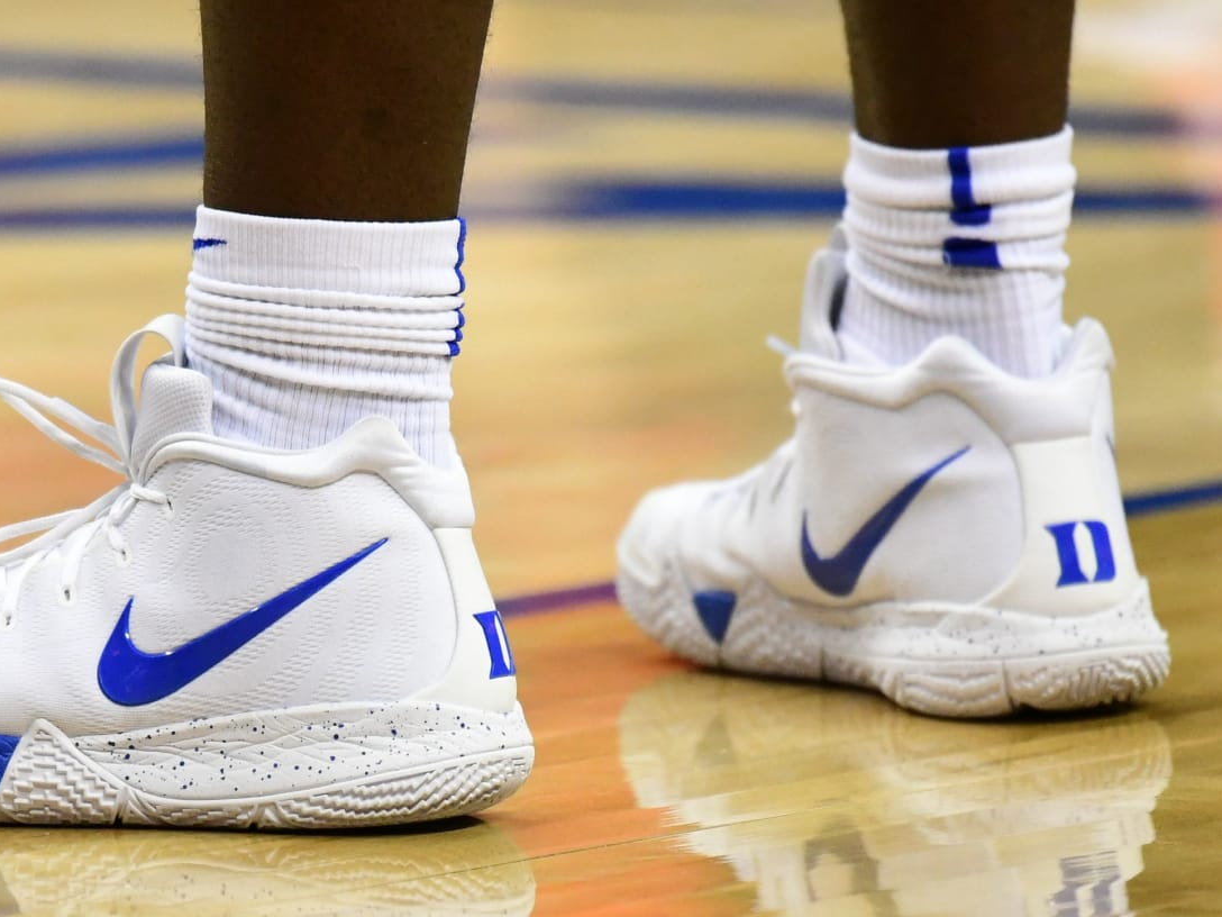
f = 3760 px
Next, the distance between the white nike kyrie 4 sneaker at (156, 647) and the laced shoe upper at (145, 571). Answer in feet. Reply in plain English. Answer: Just about 0.1 feet.
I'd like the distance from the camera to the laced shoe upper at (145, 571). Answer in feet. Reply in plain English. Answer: Roughly 4.6 feet.
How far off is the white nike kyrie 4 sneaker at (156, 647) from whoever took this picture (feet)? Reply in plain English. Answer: Roughly 4.6 feet from the viewpoint.
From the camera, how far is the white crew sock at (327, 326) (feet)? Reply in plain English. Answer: The white crew sock at (327, 326) sits about 4.6 feet away.
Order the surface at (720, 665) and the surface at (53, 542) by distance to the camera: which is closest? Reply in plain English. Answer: The closer one is the surface at (53, 542).
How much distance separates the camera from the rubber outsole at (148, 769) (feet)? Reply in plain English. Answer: Maybe 4.6 feet.
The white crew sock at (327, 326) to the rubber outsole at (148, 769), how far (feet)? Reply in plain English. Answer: Roughly 0.6 feet in a straight line.
